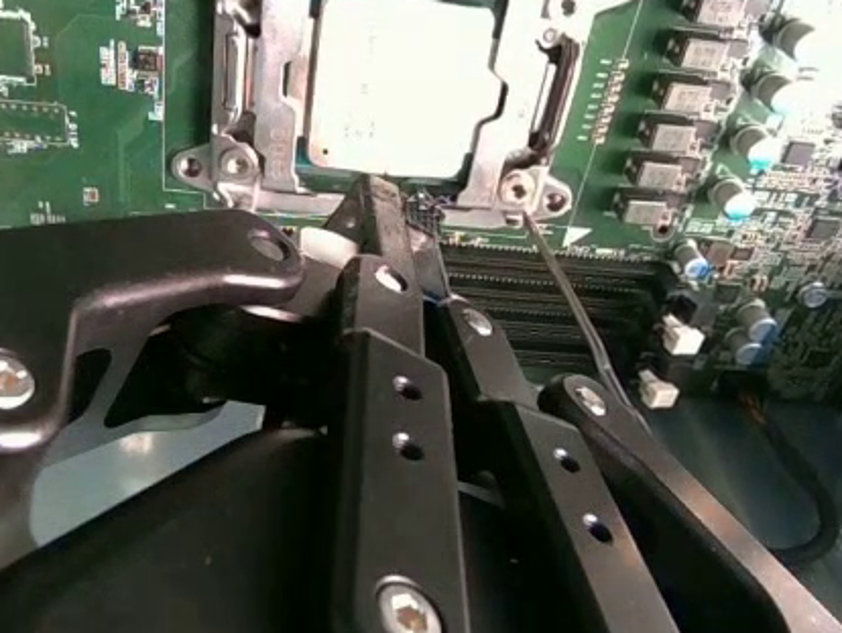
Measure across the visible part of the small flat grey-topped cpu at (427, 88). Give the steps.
Real size ≈ 4.4 cm
Opposite edges: (312, 74), (500, 98)
Size in pixels = √((500 - 312)² + (98 - 74)²) = 190 px
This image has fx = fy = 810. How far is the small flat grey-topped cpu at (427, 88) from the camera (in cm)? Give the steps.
Distance from the camera = focal length × real size / size in pixels = 810 × 4.4 / 190 = 18.8 cm
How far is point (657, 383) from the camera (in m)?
0.225
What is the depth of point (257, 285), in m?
0.105
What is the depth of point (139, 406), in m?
0.104
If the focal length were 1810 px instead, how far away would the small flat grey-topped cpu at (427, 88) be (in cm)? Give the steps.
Distance from the camera = focal length × real size / size in pixels = 1810 × 4.4 / 190 = 41.9 cm
